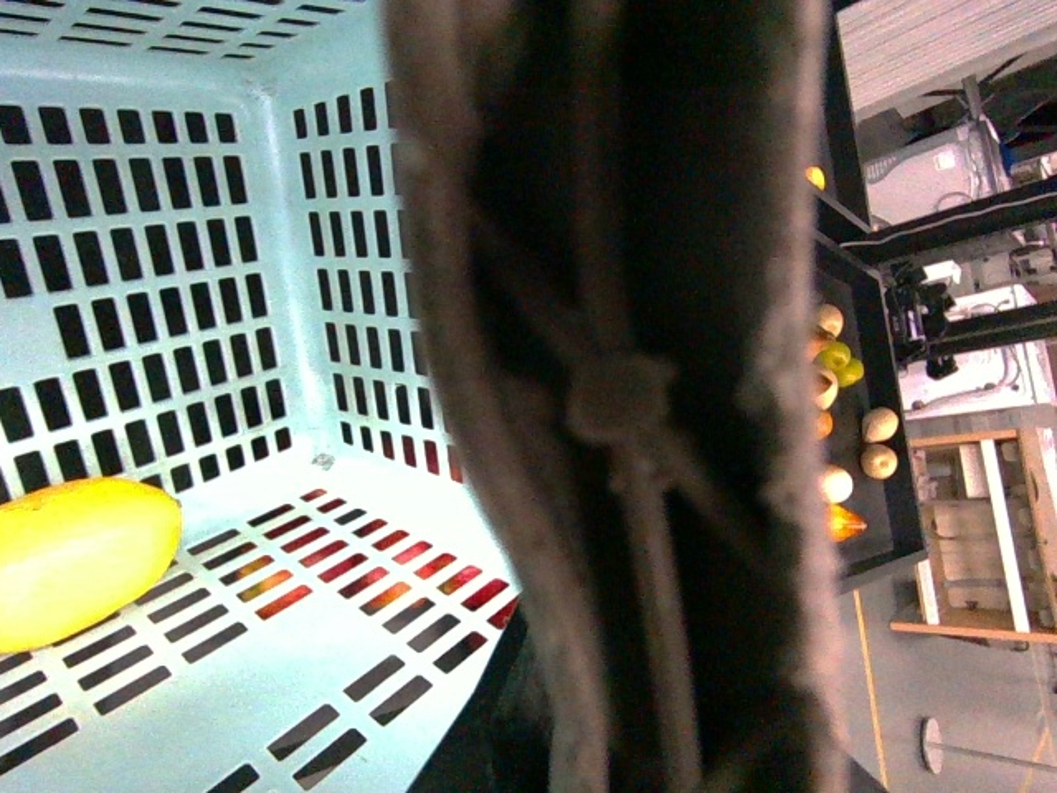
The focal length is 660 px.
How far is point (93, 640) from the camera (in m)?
0.254
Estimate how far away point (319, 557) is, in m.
0.297
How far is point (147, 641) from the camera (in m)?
0.254
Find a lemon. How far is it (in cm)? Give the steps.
Pixel: (75, 560)
Endpoints: (91, 479), (91, 626)
Apparent span = 626 - 479 = 147 px
True span: about 5.7 cm
Distance = focal length * true span / apparent span = 660 * 5.7 / 147 = 25.6 cm
